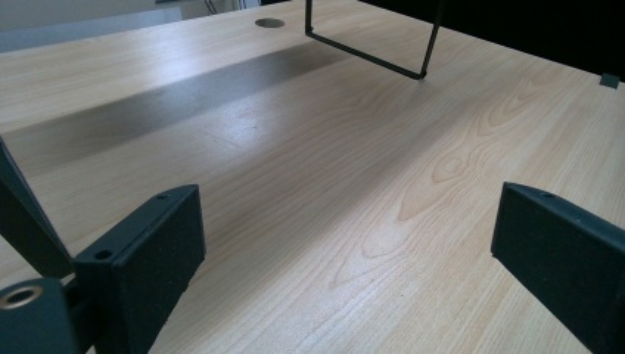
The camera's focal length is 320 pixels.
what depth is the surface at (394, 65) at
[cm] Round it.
about 43 cm
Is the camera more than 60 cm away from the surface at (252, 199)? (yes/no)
no
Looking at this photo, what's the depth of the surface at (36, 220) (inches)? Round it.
about 6 in
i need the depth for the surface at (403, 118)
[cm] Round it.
about 34 cm
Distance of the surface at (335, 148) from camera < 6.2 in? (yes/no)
no
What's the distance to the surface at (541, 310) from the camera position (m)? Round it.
about 0.19 m
